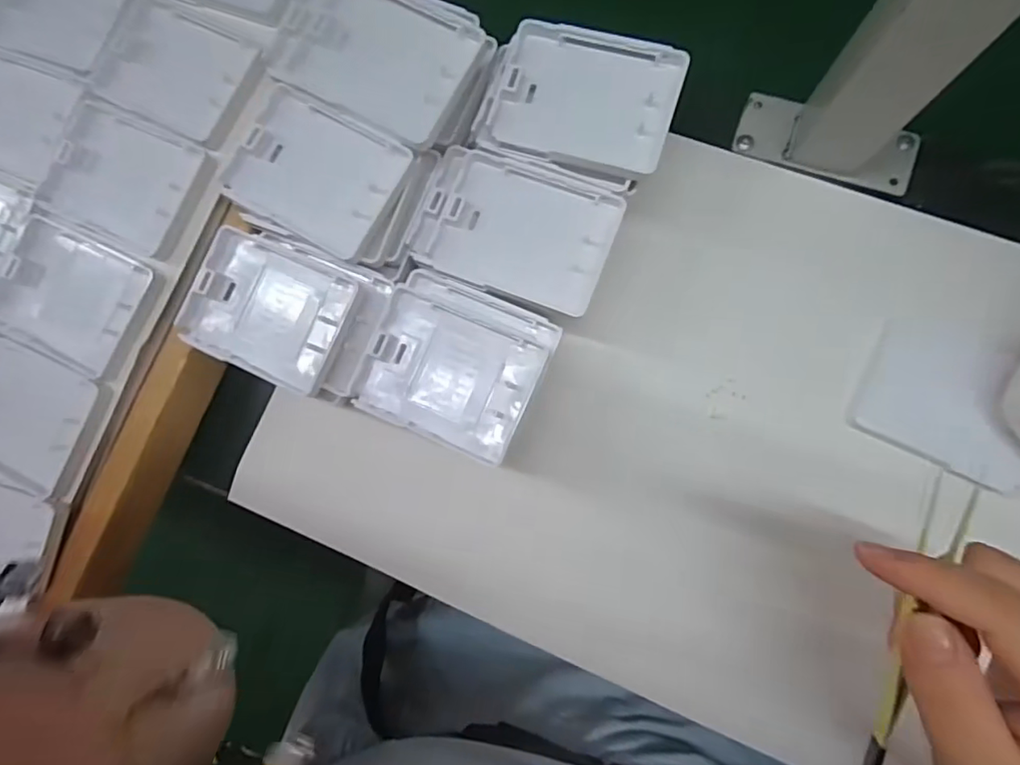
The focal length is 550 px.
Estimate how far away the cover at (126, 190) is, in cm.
30.7
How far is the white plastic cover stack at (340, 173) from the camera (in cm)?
29.0
